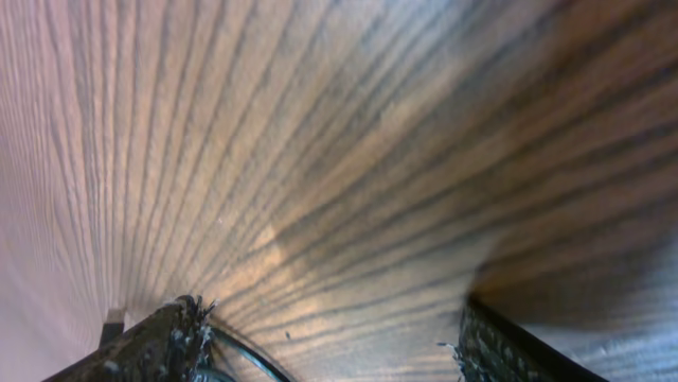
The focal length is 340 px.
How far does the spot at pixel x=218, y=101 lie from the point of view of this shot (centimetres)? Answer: 10.7
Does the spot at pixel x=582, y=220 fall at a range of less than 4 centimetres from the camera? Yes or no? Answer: no
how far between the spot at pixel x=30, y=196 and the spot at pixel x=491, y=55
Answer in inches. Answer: 13.0
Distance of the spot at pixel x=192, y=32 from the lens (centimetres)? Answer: 9.8
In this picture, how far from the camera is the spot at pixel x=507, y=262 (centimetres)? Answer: 8.3
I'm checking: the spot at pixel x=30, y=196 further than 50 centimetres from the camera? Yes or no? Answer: no
